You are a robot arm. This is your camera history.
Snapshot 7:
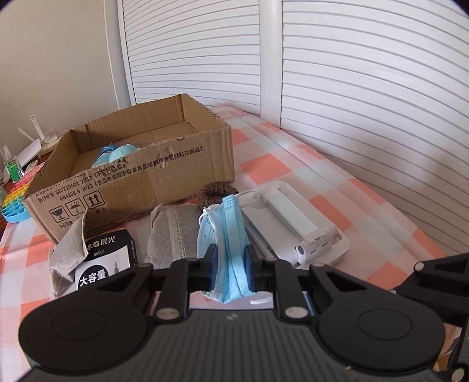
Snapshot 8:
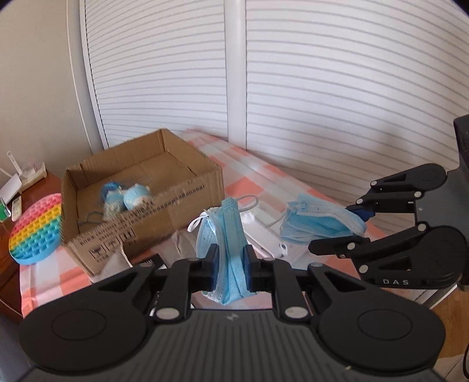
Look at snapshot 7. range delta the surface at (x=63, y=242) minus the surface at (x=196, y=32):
-0.299 m
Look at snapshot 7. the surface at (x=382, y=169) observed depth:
0.339 m
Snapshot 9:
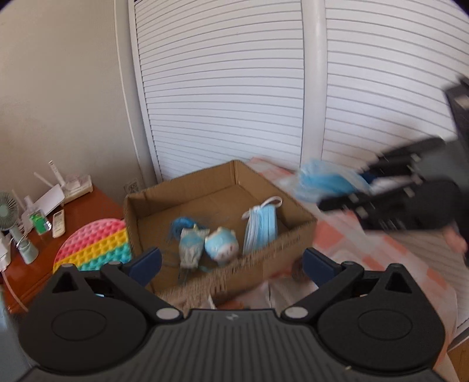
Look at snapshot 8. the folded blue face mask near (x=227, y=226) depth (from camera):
0.153 m
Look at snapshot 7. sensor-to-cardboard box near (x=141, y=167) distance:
0.206 m
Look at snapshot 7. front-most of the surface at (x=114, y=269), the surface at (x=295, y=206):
The surface at (x=114, y=269)
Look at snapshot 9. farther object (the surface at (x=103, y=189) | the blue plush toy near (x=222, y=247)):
The surface at (x=103, y=189)
